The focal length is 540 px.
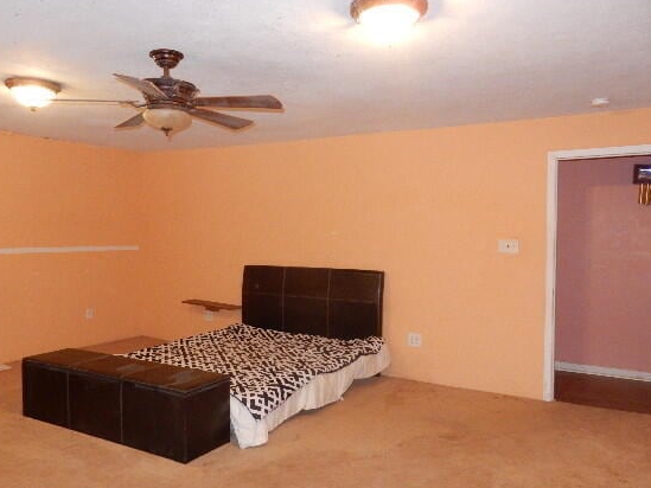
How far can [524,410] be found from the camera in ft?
13.8

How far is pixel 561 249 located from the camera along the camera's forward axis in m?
5.64

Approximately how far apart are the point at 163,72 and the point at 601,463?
11.2 feet

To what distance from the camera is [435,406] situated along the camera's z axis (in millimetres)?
4261

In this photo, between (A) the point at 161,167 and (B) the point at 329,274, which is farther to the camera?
(A) the point at 161,167

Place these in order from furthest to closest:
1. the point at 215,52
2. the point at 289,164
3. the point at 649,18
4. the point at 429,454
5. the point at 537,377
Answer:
the point at 289,164 → the point at 537,377 → the point at 429,454 → the point at 215,52 → the point at 649,18

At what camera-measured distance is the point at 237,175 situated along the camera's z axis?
593cm

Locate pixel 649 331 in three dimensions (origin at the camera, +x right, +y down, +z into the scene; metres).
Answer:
(3.06, 0.82, 5.25)

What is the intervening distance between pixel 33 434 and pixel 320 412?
1.95 metres

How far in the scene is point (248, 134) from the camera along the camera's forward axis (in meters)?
5.22

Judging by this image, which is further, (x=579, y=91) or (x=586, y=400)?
(x=586, y=400)

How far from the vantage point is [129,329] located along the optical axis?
21.7ft

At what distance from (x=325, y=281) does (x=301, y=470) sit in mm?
2372

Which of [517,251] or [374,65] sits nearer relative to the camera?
[374,65]

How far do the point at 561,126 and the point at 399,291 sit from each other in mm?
1949

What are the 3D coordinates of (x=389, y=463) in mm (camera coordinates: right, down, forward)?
(374, 1290, 3206)

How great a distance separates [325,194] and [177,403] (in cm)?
284

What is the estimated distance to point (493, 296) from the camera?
15.2ft

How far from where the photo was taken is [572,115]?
14.0ft

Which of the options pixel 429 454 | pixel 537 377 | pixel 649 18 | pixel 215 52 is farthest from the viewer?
pixel 537 377

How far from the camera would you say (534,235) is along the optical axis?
14.6 ft

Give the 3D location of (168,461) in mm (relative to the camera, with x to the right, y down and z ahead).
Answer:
(-912, 1266, 3134)

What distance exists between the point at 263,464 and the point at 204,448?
0.38 m
